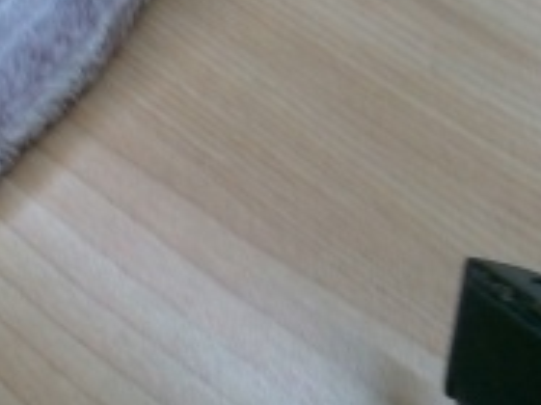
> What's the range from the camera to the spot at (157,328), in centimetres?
12.8 centimetres.
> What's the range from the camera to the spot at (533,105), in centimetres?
16.0 centimetres.
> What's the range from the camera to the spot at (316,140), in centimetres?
15.3 centimetres.
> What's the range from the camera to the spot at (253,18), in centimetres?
17.2 centimetres.
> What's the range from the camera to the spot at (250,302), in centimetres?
13.2 centimetres.
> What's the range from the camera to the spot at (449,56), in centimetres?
16.7 centimetres.
